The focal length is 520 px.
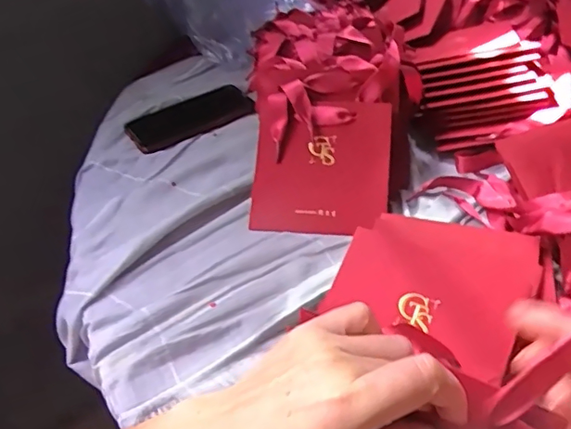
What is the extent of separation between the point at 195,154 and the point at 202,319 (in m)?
0.247

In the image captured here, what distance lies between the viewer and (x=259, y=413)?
0.225 m

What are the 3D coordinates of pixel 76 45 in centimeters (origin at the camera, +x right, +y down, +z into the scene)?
(-34.6, -27.9, 87.1)

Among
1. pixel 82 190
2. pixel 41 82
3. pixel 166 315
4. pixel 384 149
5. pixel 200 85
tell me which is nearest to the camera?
pixel 166 315

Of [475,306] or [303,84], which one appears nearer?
[475,306]

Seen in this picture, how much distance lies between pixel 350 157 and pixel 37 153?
54.7cm

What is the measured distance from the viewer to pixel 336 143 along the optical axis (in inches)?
21.15

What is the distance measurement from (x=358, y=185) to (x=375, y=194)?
20 mm

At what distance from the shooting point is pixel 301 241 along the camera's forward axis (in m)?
0.511

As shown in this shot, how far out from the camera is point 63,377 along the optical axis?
103.3 centimetres

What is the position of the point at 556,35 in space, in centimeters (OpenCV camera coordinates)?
(37.5, -24.7, 70.8)

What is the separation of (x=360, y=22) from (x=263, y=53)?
0.117 meters

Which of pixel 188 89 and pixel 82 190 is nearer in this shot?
pixel 82 190

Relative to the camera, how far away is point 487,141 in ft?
1.852

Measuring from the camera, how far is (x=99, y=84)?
3.182ft

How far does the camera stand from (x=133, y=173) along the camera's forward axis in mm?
620

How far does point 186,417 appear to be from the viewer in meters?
0.252

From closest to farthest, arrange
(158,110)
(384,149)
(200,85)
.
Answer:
(384,149)
(158,110)
(200,85)

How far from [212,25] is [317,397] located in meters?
0.748

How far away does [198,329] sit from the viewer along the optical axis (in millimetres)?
438

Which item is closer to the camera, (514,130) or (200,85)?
(514,130)

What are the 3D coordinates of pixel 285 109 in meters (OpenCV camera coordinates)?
(0.000, -0.109, 0.539)

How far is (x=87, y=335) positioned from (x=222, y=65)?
477 mm
